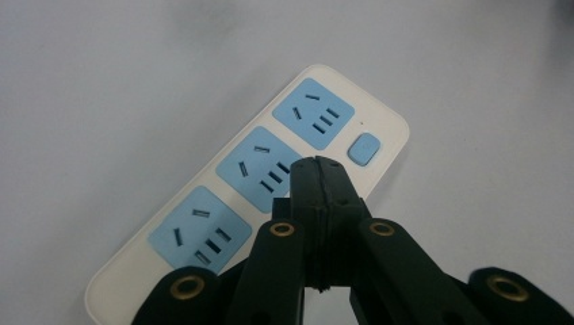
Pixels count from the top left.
strip position in the image = [210, 182]
closer one (point [482, 19], point [45, 140]) = point [45, 140]
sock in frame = N
